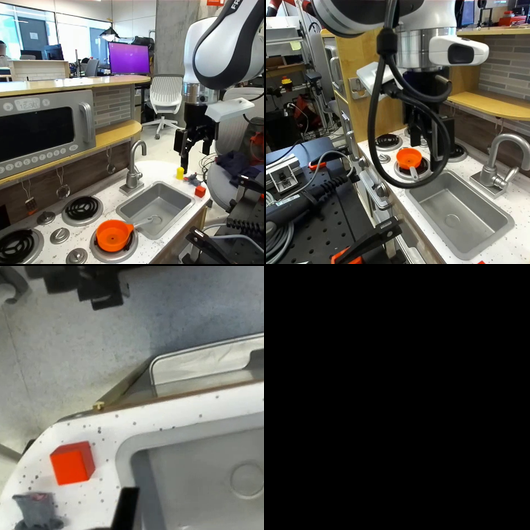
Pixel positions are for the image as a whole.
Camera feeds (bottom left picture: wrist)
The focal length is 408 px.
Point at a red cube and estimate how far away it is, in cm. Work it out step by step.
Pixel: (72, 463)
Opposite edges: (52, 467), (93, 459)
Apparent size = sqrt((93 - 52)**2 + (467 - 459)**2) = 42 px
Actual size ~ 3.6 cm
Distance = focal length * actual size / apparent size = 408 * 3.6 / 42 = 35.0 cm
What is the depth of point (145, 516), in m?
0.416
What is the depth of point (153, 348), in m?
0.895
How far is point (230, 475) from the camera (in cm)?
45.7
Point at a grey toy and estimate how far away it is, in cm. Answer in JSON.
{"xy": [37, 512], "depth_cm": 38.2}
